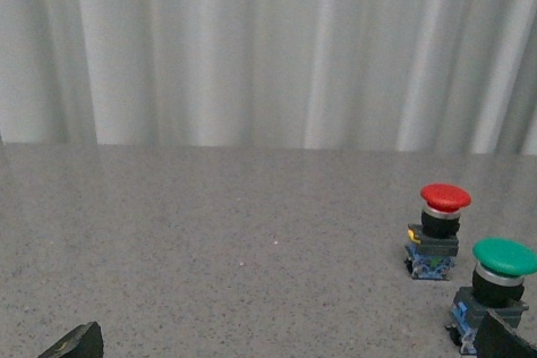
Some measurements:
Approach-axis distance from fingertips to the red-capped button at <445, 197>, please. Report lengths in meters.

Estimated 0.243 meters.

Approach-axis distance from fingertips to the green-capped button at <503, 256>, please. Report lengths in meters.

Estimated 0.158 meters.

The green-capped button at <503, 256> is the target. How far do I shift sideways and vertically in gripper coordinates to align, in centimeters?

Move 15.5 centimeters to the right and 8.0 centimeters down.

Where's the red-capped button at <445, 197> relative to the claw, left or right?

My answer: right.

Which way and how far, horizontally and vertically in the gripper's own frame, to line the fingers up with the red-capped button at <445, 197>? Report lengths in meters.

Aligning the claw with the red-capped button at <445, 197> in gripper coordinates takes 0.153 meters to the right and 0.079 meters down.

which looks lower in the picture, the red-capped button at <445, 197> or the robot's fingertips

The robot's fingertips are lower in the picture.

